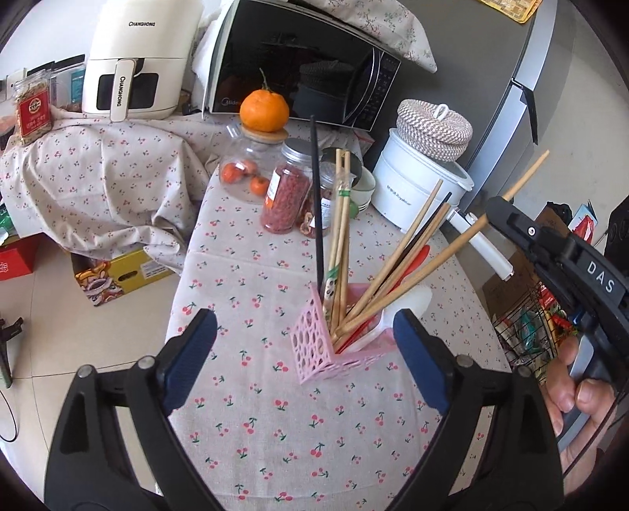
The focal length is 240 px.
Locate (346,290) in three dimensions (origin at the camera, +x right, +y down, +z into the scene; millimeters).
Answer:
(39, 40, 217)

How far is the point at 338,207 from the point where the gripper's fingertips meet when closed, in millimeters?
88

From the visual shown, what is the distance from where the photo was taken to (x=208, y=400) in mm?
193

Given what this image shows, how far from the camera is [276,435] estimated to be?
18.7cm

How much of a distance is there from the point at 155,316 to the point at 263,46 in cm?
64.7

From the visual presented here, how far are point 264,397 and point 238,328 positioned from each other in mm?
86

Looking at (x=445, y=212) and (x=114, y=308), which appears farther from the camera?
(x=114, y=308)

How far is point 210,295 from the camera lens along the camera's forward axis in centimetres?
27.6

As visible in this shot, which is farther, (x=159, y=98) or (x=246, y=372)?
(x=159, y=98)

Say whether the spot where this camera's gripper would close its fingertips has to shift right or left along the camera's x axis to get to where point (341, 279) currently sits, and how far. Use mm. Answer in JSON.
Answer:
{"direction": "right", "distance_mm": 33}

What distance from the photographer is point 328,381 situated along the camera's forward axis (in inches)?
9.71

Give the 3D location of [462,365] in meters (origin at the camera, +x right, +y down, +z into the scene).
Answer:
(0.057, 0.042, 0.065)

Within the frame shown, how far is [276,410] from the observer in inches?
8.16

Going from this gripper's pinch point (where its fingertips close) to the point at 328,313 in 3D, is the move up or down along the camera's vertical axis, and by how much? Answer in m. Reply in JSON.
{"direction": "down", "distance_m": 0.027}

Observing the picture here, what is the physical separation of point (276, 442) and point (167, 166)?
48.7 cm

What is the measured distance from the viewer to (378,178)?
1.668 feet

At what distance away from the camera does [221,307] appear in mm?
271

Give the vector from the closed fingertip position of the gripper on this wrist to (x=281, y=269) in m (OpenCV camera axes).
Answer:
(-0.032, -0.003, 0.212)

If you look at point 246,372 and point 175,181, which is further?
point 175,181

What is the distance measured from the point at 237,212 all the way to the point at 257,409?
30.4 centimetres

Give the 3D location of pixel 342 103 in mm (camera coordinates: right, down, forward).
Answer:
(94, -353, 517)

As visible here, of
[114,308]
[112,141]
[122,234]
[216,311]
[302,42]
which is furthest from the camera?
[114,308]

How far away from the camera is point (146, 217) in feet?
1.55

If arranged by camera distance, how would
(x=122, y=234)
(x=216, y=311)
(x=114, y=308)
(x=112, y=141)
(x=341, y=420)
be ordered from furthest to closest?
(x=114, y=308) > (x=122, y=234) > (x=112, y=141) > (x=216, y=311) > (x=341, y=420)

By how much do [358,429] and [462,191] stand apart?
46.6 cm

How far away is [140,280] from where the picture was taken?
52.5cm

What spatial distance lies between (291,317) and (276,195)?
0.560ft
